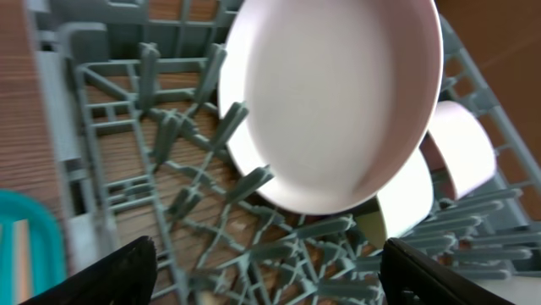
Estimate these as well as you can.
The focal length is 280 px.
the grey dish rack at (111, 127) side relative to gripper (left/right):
left
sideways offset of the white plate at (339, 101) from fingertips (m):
right 0.049
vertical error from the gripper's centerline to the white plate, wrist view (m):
up 0.023
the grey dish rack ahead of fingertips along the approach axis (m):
0.144
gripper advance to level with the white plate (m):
0.120
